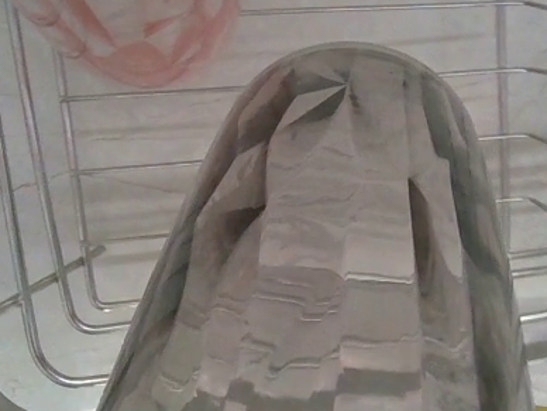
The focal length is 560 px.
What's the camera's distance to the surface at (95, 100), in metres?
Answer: 0.255 metres
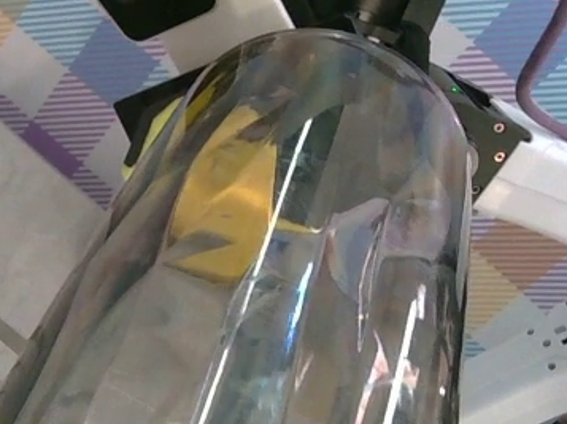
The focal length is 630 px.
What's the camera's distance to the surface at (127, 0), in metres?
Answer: 0.221 metres
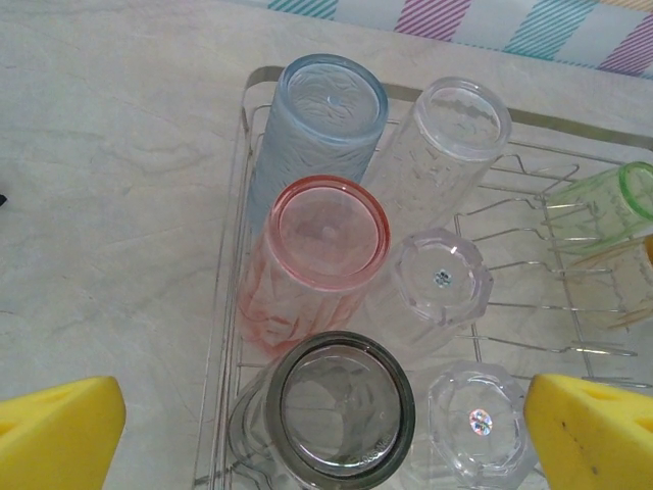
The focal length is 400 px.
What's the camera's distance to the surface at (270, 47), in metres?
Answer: 0.469 metres
